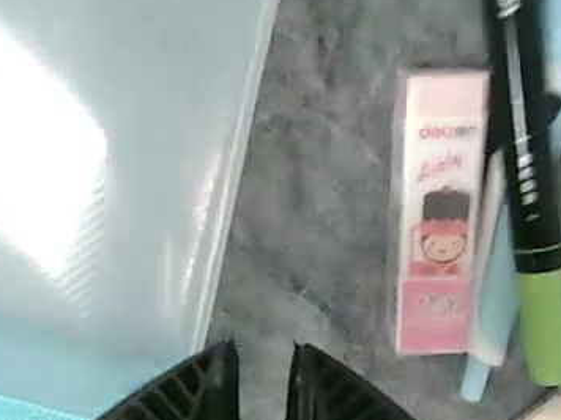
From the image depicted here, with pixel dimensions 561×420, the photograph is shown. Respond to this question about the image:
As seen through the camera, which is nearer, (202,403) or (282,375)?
(202,403)

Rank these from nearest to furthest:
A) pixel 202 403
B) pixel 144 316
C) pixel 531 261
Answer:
pixel 202 403
pixel 531 261
pixel 144 316

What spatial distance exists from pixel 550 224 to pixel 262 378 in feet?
0.245

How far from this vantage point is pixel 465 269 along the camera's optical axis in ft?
0.482

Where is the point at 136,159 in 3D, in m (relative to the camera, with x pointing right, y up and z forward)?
(-0.031, 0.011, 0.154)

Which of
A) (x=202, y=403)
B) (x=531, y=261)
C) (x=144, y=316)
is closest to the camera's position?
(x=202, y=403)

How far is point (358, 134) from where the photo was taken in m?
0.153

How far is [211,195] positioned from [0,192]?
4.5cm

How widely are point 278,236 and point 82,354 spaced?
0.179 feet

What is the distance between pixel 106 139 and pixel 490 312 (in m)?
0.090

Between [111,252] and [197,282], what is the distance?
0.80 inches

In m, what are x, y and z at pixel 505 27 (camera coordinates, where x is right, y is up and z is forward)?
(0.043, 0.035, 0.139)

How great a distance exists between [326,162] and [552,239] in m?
0.049

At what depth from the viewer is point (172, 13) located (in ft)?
0.481

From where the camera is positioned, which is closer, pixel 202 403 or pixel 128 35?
pixel 202 403

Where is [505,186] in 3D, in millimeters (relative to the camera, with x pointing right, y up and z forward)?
(46, 5, 144)

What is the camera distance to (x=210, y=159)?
15.4cm

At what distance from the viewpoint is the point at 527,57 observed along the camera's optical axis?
0.452 feet

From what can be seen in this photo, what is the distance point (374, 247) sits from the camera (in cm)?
16.0

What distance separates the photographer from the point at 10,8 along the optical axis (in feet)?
0.480

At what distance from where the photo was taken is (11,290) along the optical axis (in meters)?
0.162

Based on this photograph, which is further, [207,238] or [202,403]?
[207,238]

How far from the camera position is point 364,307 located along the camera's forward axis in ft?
0.538
